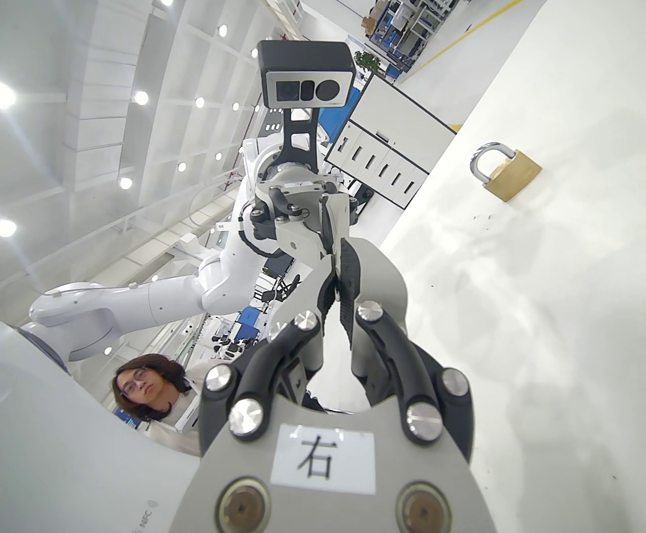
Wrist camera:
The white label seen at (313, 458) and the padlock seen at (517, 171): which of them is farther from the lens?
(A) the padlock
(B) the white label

A

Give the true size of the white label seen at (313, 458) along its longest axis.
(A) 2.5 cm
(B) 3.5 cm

A

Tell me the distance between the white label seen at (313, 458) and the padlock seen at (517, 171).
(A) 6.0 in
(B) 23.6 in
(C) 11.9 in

C

